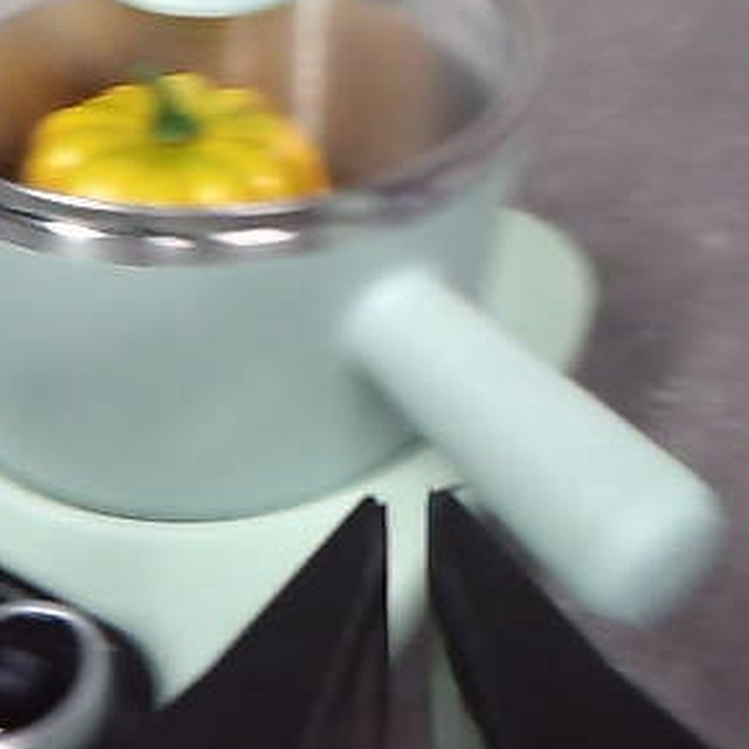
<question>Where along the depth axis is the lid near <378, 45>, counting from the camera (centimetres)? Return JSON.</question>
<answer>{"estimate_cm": 32.4}</answer>
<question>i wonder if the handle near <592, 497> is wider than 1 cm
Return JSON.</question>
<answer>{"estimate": true}</answer>
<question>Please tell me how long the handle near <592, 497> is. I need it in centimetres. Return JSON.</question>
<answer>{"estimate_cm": 8.6}</answer>
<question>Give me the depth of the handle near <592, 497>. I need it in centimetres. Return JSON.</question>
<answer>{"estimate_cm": 20.7}</answer>
